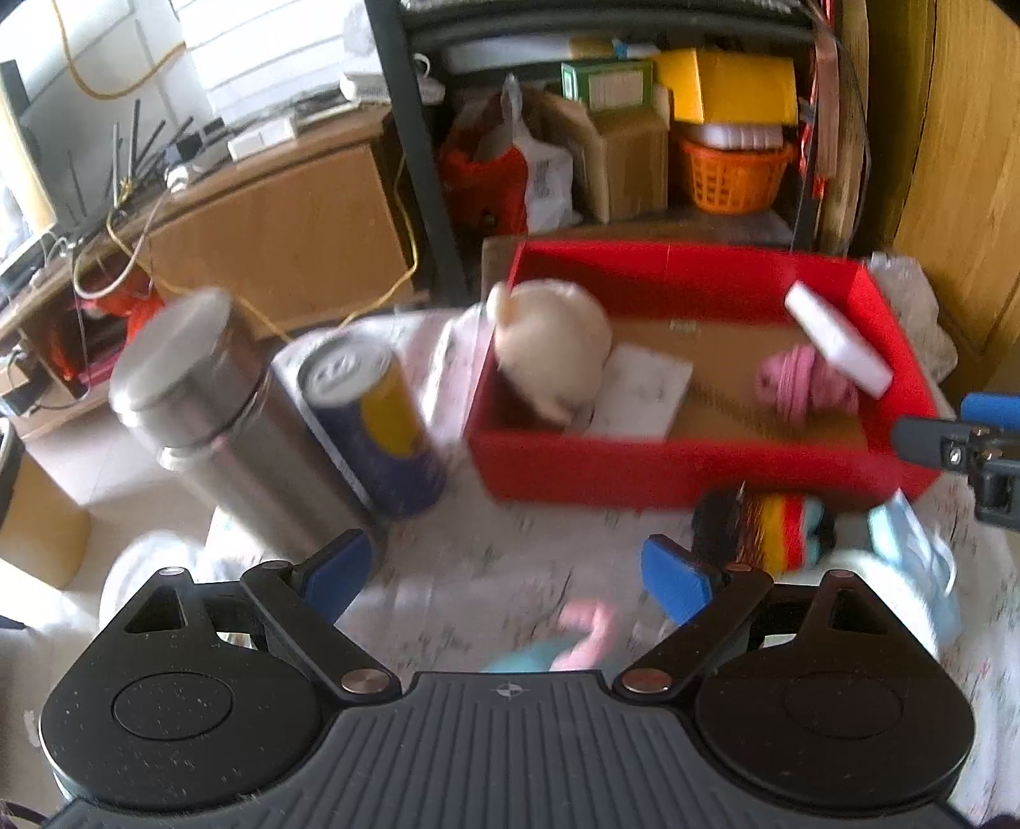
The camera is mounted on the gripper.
- What distance separates the can at 352,384 from the camera? Reply in plain English.
- Around 21.2 cm.
- need width of the can at 352,384
Reply in plain English.
- About 4.6 cm across.
